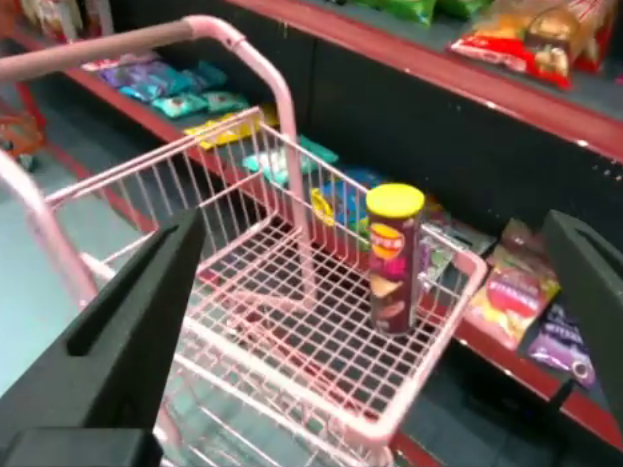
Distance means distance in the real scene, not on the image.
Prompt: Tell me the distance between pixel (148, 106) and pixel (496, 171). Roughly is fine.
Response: About 943 millimeters.

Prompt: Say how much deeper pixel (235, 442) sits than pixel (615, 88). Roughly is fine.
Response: About 509 millimeters.

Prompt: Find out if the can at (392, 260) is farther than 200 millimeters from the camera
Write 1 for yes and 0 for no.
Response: 1

